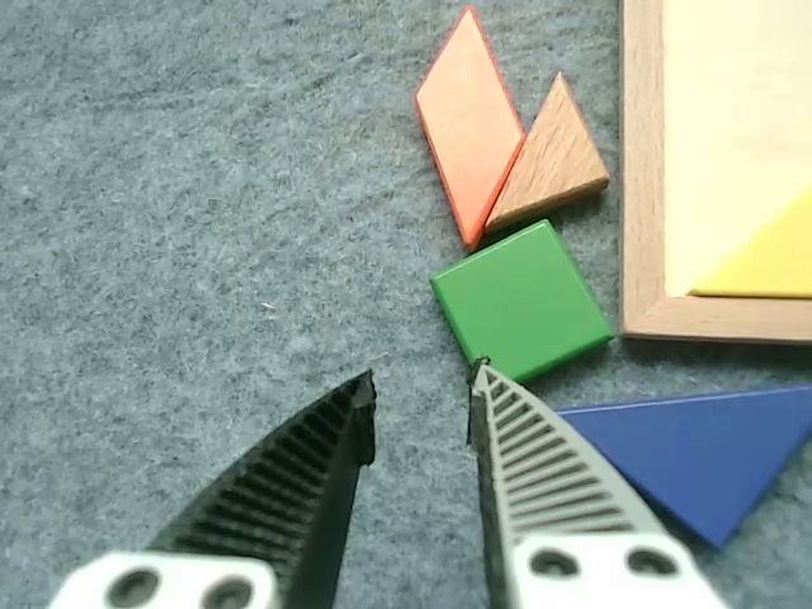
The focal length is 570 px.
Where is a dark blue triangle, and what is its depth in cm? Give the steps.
Position in the image: (711, 444)
Opposite edges: (685, 397), (697, 534)
Apparent span = sqrt((697 - 685)^2 + (534 - 397)^2) = 138 px
Actual span ≈ 3.0 cm
Depth = focal length * actual span / apparent span = 570 * 3.0 / 138 = 12.4 cm
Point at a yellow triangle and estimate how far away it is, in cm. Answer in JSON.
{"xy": [768, 260], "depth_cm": 13.5}
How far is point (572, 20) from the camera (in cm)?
17.0
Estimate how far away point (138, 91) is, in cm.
20.1
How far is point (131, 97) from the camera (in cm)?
20.1
